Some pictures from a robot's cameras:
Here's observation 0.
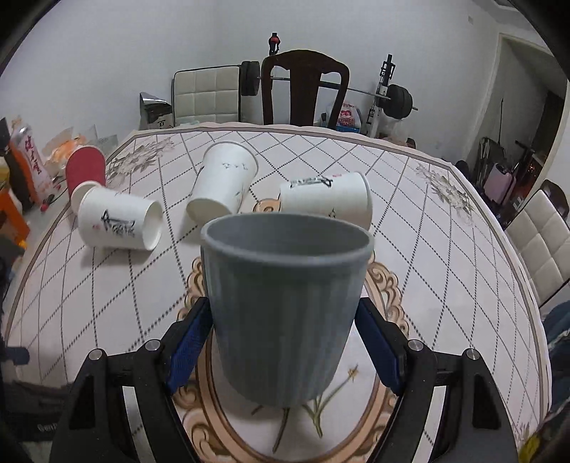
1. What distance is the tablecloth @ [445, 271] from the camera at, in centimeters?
22.4 cm
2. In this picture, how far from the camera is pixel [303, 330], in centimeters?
8.2 cm
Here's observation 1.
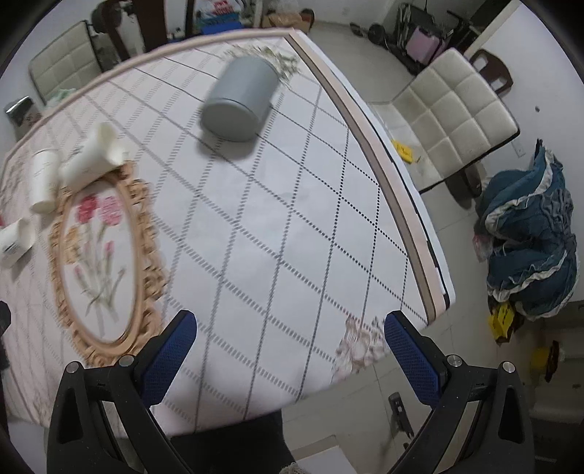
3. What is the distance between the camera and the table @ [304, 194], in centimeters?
27.3 cm
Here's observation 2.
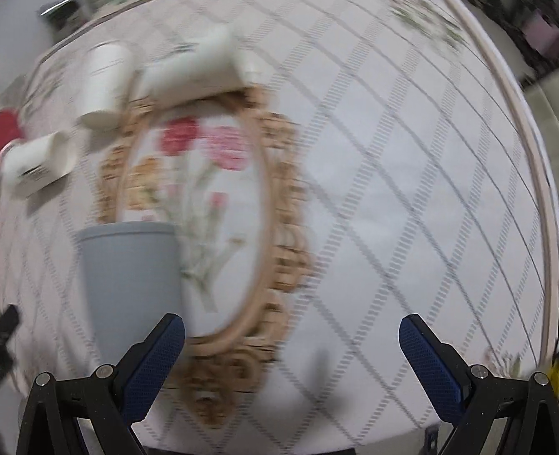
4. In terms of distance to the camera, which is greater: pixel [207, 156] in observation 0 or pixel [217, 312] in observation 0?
pixel [207, 156] in observation 0
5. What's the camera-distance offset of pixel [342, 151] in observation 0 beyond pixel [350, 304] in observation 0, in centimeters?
30.0 cm
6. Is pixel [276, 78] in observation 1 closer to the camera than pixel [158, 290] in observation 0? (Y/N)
N
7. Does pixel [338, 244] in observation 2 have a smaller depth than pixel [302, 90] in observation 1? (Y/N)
Y
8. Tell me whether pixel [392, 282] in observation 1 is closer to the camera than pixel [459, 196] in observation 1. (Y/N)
Y
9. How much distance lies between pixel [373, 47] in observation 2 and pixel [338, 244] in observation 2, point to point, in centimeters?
23.6 cm
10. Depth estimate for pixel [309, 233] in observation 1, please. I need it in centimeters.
26.5 cm
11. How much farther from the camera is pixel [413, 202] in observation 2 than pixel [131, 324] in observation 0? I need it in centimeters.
4.9 cm
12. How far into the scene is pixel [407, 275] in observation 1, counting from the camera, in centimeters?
27.8 cm
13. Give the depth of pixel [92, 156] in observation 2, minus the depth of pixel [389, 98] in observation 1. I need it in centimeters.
-115.8 cm
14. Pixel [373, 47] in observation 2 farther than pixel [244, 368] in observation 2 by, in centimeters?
4.0 cm
